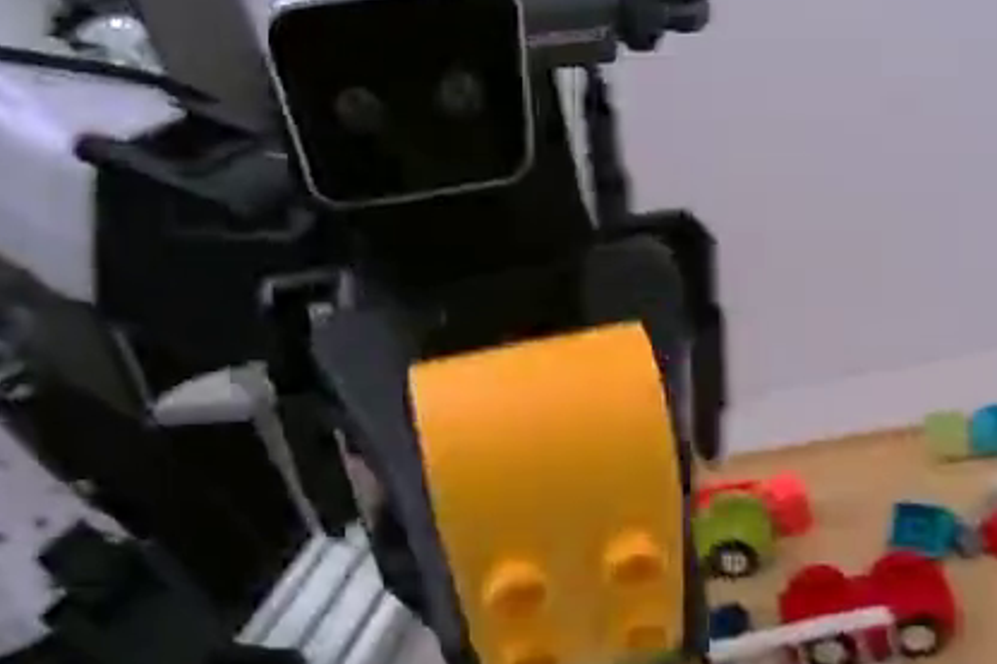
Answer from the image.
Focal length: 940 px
Q: Treated as a south-up map, would the red car at pixel x=904, y=581 lie to the south of the yellow block at pixel x=547, y=435?
A: no
Q: For which would a laser rangefinder at the camera measure a shorter light flight time: the red car at pixel x=904, y=581 or the yellow block at pixel x=547, y=435?
A: the yellow block
Q: A time-of-flight sensor at the camera times light round trips. Which gives the shorter round trip: the yellow block at pixel x=547, y=435 or the red car at pixel x=904, y=581?
A: the yellow block
Q: Splitting the photo down the middle, which half would be safe to throw away if the red car at pixel x=904, y=581 is needed, left or right?
A: left
Q: If the yellow block at pixel x=547, y=435 is towed to the right on screen, is it being pulled toward the red car at pixel x=904, y=581?
A: yes
